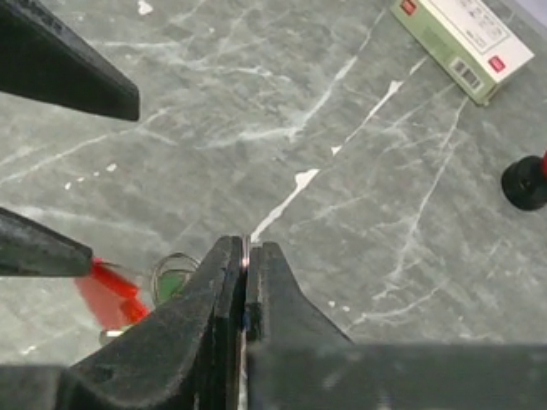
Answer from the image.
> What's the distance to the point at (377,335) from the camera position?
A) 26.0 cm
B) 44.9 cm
B
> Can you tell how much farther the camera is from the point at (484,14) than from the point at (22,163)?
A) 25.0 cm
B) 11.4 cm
B
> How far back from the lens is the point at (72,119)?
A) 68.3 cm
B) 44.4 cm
B
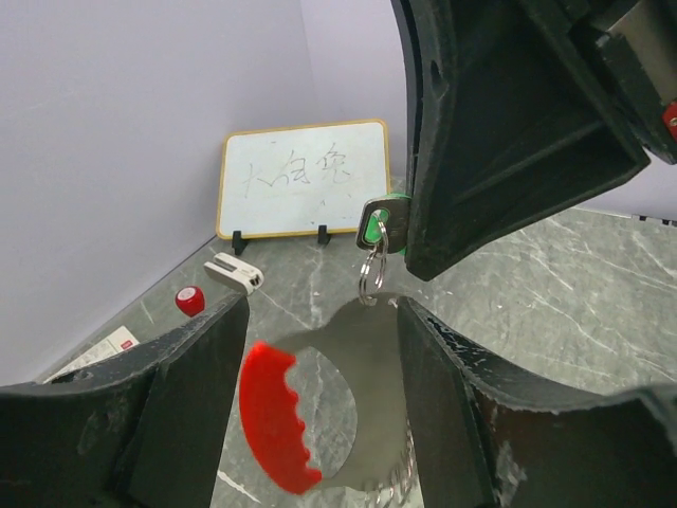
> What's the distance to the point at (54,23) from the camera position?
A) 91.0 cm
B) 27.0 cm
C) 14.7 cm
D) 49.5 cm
D
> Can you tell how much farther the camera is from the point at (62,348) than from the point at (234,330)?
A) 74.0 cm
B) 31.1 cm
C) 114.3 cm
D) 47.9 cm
D
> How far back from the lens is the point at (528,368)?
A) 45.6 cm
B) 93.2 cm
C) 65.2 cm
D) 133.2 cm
A
